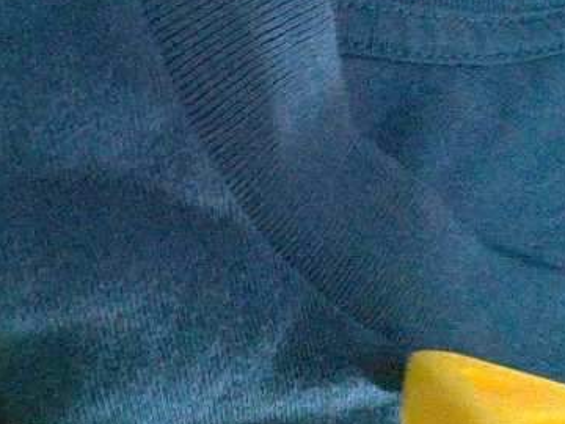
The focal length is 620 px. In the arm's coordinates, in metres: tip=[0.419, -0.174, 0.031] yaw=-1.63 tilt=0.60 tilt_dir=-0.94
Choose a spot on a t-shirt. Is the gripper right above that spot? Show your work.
T-shirt: pixel (214, 252)
Spot straight below the gripper: (208, 384)
Error right in the picture ~ -0.005 m
Error up in the picture ~ 0.024 m
Picture right, in the arm's axes = (cos(yaw), sin(yaw)) = (cos(-1.63), sin(-1.63)) = (-0.059, -0.998)
Picture up, in the arm's axes = (-sin(yaw), cos(yaw)) = (0.998, -0.059)
Move = error right * picture right + error up * picture up = -0.005 * (-0.059, -0.998) + 0.024 * (0.998, -0.059) = (0.024, 0.004) m
New position = tip + move = (0.419, -0.174) + (0.024, 0.004) = (0.443, -0.170) m
Length of the move = sqrt(0.024**2 + 0.004**2) = 0.024 m
Lined up (within 0.02 m)? 0.024 >= 0.02, so no
